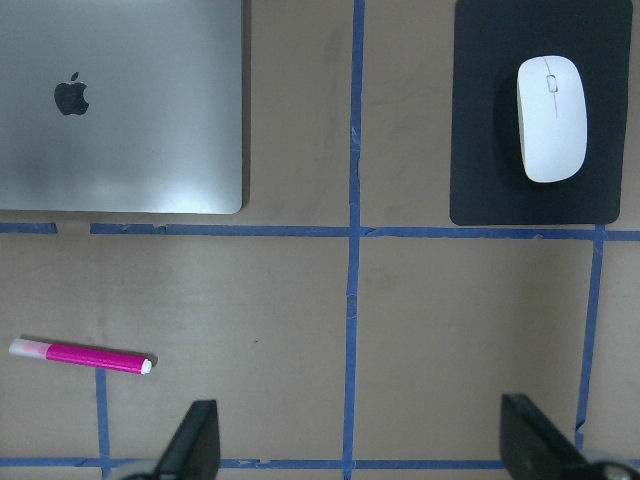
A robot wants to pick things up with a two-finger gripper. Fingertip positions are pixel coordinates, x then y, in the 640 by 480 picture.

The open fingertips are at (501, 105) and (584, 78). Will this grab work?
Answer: Yes

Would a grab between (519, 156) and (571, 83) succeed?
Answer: No

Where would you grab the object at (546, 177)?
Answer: [[502, 125], [588, 114]]

